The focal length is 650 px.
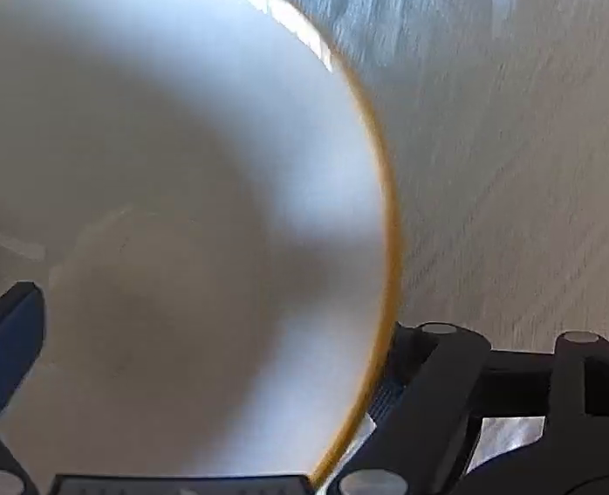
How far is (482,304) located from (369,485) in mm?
123

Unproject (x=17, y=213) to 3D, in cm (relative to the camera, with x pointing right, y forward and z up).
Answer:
(-7.6, 16.1, 0.8)

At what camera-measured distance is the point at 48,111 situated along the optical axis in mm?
152

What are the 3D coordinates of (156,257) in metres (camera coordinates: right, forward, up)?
(-0.037, 0.160, -0.003)

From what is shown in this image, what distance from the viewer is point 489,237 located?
0.18m

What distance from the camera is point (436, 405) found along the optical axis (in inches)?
3.11

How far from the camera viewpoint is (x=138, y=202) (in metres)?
0.16

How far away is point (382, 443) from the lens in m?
0.07

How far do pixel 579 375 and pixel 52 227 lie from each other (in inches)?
5.26

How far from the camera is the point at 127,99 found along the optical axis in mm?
148

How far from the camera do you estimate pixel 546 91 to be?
18.5 cm

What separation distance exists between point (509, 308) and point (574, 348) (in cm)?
8.9

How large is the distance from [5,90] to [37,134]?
0.01m

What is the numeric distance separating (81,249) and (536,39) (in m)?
0.15

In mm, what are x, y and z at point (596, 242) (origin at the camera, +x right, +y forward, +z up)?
(84, 174, -1)

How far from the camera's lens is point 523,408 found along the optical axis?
0.288ft

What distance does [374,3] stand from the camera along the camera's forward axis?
0.666ft

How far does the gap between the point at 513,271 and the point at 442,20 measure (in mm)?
81
